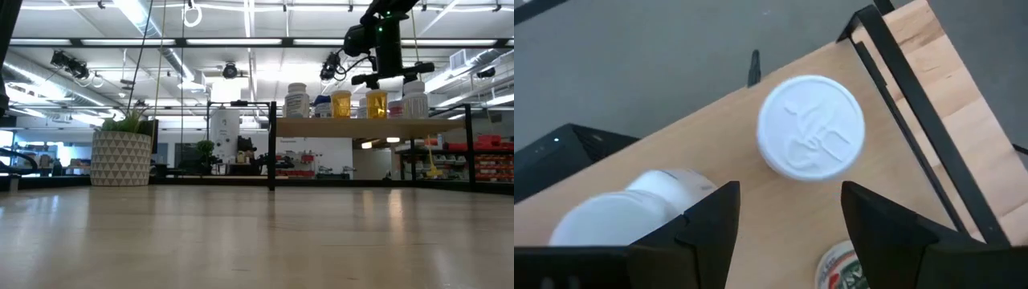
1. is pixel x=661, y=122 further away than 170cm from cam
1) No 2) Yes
1)
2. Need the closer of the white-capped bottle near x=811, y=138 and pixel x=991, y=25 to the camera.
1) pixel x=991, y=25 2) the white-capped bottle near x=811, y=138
2)
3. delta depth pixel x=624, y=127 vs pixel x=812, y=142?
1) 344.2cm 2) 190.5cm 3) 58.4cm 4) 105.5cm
4)
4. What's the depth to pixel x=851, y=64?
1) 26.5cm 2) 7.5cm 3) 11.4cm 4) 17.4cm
4)
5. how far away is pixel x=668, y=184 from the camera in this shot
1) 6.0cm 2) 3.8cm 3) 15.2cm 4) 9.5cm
4)
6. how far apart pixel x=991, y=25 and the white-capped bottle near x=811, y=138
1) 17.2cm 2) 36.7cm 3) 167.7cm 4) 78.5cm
3)
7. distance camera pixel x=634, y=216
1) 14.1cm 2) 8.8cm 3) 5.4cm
2)
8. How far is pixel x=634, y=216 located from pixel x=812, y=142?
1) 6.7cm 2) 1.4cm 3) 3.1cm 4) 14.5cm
1)
